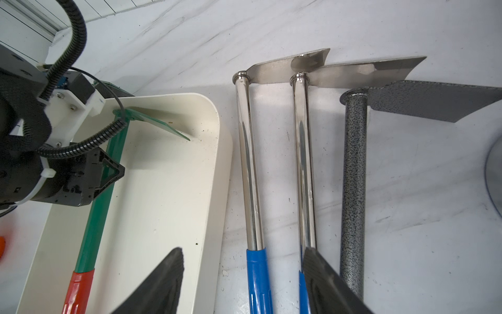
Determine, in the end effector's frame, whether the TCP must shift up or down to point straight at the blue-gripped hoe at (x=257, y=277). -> down
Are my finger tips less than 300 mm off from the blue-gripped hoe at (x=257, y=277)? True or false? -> true
